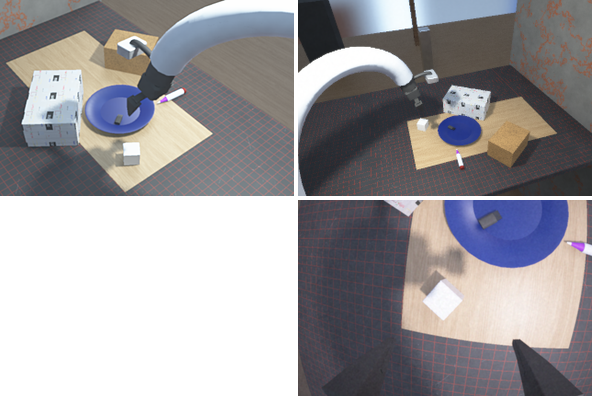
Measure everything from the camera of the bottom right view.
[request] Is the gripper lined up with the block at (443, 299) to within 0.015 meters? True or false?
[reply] False
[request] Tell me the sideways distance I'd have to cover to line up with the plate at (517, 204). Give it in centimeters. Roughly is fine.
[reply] About 9 centimeters right, I think.
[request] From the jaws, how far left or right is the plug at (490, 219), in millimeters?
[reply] 46 millimeters right, more or less.
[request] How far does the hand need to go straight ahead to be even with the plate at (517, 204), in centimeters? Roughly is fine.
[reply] I'd say 18 centimeters.
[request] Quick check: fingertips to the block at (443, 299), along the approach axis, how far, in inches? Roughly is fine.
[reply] 5 inches along the approach axis.
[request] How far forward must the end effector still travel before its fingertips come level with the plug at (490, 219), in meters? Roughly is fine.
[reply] That'd be 0.17 meters.
